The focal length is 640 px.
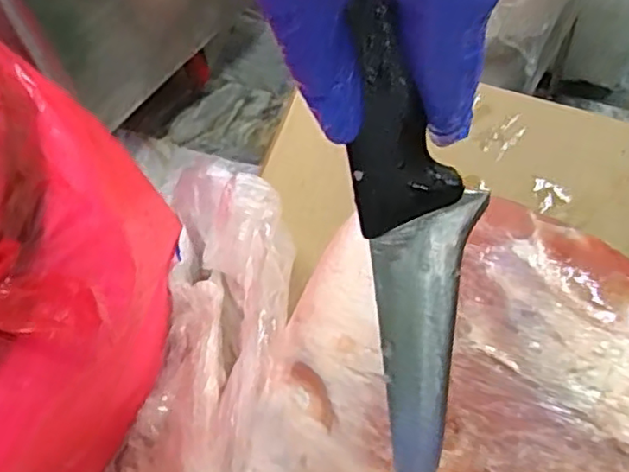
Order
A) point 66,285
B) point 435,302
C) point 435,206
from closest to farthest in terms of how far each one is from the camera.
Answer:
1. point 435,206
2. point 435,302
3. point 66,285

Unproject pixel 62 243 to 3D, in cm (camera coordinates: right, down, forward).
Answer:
(-13.2, 0.4, 32.7)

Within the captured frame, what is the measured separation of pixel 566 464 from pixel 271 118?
1.202 metres

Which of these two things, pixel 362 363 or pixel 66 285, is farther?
pixel 362 363

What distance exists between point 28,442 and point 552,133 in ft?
1.741

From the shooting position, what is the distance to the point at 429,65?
18.8 cm

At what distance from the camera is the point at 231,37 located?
5.241 ft

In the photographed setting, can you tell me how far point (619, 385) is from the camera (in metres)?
0.350

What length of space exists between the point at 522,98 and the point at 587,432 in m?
0.380

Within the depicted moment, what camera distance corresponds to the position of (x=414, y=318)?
0.269 metres

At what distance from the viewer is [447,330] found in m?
0.272

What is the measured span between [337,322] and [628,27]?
4.274 feet

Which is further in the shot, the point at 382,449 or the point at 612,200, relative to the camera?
the point at 612,200

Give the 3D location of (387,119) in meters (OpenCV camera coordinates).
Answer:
(0.024, -0.038, 0.209)

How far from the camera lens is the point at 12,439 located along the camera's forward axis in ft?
0.950

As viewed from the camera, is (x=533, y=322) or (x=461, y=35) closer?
(x=461, y=35)

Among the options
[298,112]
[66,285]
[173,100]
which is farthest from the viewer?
[173,100]

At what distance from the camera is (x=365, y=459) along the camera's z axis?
36.0 centimetres

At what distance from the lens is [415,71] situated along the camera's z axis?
0.628 feet

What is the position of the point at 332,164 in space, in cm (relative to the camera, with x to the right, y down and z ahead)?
(1.6, -6.6, 58.8)

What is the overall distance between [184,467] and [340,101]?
26.8cm

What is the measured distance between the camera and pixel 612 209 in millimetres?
597

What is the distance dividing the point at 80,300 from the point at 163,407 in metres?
0.191
